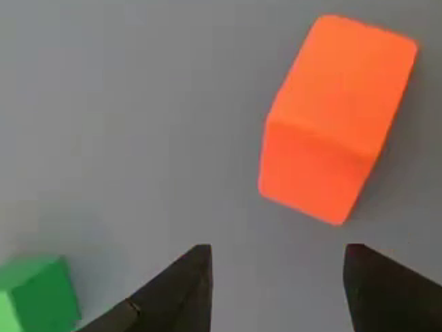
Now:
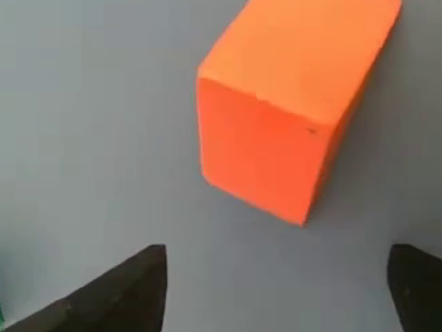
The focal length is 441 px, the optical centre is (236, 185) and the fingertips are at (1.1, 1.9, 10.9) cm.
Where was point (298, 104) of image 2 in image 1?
[344, 139]
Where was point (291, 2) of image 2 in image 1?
[333, 53]
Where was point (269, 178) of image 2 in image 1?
[318, 193]
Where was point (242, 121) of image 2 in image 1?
[300, 153]
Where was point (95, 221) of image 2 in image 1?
[160, 230]
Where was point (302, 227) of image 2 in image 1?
[339, 228]
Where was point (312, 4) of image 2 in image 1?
[349, 56]
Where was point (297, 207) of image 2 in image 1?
[338, 214]
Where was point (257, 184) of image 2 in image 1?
[307, 196]
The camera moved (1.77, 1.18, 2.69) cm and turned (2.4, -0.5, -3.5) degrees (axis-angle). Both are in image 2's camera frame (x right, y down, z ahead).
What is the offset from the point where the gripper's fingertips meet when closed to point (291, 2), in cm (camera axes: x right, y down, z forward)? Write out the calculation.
In image 1: (333, 53)
Lens distortion: small
Corrected for the turn = (333, 53) rotated by (-2.4, 0.5, 3.5) degrees = (343, 79)
Shift in y = 79 - 2 = 77 px
Pixels from centre = 79 - 185 = -106 px
Depth = (focal length · move down - pixels from centre · move ahead) / shift = (441 · 1.18 - (-106) · 2.69) / 77 = (520.38 - (-285.14)) / 77 = 805.52 / 77 = 10.5 cm
Right of the camera = (x - centre x) · depth / focal length = (291 - 236) · 10.5 / 441 = 1.3 cm
Down from the camera = (y - centre y) · depth / focal length = (2 - 185) · 10.5 / 441 = -4.4 cm
From the fingertips = (right, down, depth) - fingertips = (1.3, -4.4, 10.5) - (1.1, 1.9, 10.9) = (0.2, -6.3, -0.4) cm
Is that point where the fingertips would close? no
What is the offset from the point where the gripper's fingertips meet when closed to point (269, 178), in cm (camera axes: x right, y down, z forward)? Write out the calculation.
In image 1: (318, 193)
Lens distortion: small
Corrected for the turn = (318, 193) rotated by (-2.4, 0.5, 3.5) degrees = (321, 217)
Shift in x = 321 - 269 = 52 px
Pixels from centre = 321 - 236 = 85 px
Depth = (focal length · move right - pixels from centre · move ahead) / shift = (441 · 1.77 - 85 · 2.69) / 52 = (780.57 - 228.65) / 52 = 551.92 / 52 = 10.6 cm
Right of the camera = (x - centre x) · depth / focal length = (269 - 236) · 10.6 / 441 = 0.8 cm
Down from the camera = (y - centre y) · depth / focal length = (178 - 185) · 10.6 / 441 = -0.2 cm
From the fingertips = (right, down, depth) - fingertips = (0.8, -0.2, 10.6) - (1.1, 1.9, 10.9) = (-0.3, -2.1, -0.3) cm
Is that point where the fingertips would close? no
